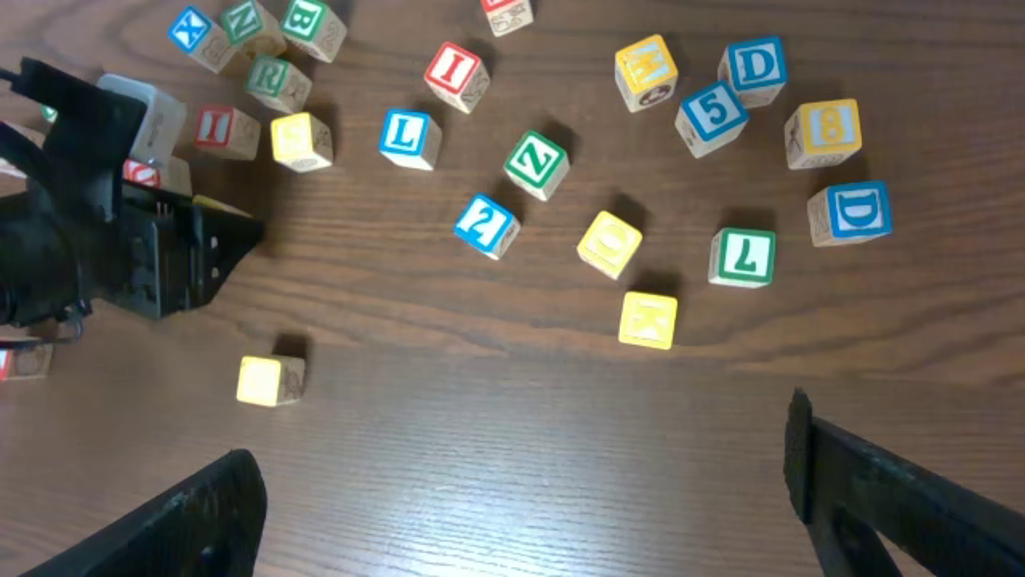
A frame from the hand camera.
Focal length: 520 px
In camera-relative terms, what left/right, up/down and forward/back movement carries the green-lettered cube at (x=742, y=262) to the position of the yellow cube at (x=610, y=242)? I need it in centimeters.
7.3 to the left, 1.2 up, 1.5 forward

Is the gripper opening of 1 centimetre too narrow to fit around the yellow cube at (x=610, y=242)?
Yes

